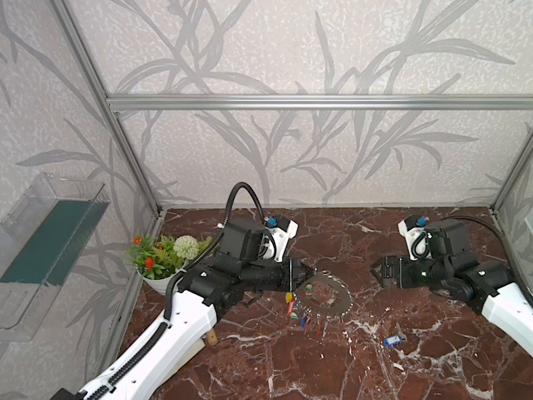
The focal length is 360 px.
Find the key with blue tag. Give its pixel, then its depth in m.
(396, 339), 0.927 m
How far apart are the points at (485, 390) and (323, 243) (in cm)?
59.0
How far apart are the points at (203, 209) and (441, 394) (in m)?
0.915
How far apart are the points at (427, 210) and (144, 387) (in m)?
1.042
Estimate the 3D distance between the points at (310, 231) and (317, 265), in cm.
13.9
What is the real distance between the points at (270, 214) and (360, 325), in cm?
49.7
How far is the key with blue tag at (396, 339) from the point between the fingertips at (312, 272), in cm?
33.6
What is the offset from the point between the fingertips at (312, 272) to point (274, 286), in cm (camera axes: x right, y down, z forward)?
-7.2, 1.8, -8.9
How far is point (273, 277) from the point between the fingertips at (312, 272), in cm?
12.2
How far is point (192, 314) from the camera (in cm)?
50.2
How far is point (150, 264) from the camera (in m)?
0.899
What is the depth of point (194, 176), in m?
1.189
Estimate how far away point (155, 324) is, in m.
0.487
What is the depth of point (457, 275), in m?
0.585
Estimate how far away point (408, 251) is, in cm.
72.1
